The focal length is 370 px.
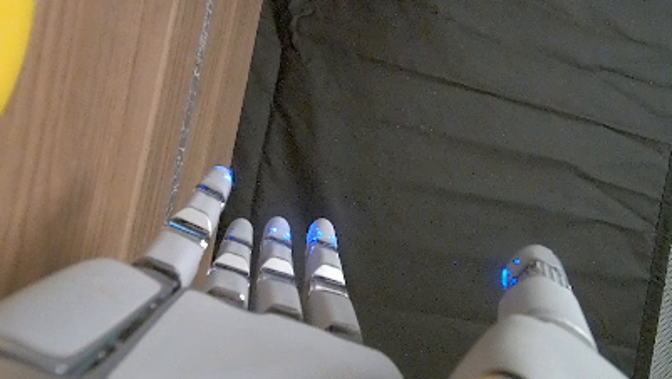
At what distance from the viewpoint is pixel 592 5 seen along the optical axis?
29.32 inches

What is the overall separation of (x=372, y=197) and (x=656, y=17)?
0.64 meters

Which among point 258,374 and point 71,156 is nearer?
point 258,374

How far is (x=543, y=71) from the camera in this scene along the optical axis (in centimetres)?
71.5

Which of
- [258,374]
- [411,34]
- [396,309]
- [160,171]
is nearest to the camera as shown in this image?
[258,374]

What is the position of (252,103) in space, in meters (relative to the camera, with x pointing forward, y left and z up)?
(0.631, 0.142, 0.130)

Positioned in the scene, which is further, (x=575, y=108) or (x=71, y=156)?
(x=575, y=108)

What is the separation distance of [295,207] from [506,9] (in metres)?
0.50

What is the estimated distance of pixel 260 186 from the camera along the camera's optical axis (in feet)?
2.02

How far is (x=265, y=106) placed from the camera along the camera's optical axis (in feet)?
2.07

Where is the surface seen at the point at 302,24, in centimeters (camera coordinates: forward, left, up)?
(65.3, 5.9, 25.4)

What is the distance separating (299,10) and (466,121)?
1.109 ft

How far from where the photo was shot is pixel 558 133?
707 millimetres

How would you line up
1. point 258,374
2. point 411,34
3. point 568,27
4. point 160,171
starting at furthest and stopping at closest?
point 568,27
point 411,34
point 160,171
point 258,374

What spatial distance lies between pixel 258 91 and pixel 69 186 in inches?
18.75

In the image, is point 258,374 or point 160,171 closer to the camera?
point 258,374

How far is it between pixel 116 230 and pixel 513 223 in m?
0.64

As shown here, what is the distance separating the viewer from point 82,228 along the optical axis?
19.8 cm

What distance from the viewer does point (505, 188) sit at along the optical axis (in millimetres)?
680

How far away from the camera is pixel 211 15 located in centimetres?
37.1

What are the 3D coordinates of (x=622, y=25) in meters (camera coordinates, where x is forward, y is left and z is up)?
(0.751, -0.533, 0.277)

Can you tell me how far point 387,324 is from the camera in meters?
0.62

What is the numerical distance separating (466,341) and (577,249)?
26.0cm
